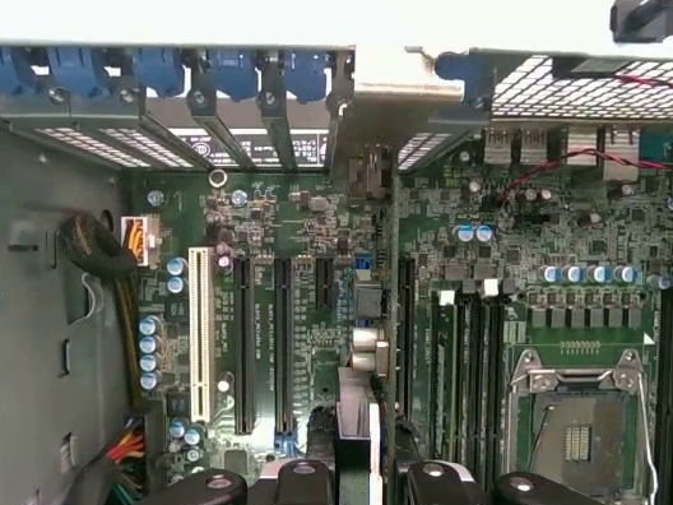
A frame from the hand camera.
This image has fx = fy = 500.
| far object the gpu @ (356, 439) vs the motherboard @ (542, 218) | the motherboard |
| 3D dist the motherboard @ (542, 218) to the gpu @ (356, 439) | 17.2 cm |
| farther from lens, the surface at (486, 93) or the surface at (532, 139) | the surface at (532, 139) |
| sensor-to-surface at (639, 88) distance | 18.2 cm |
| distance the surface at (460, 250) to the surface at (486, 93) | 12.2 cm |
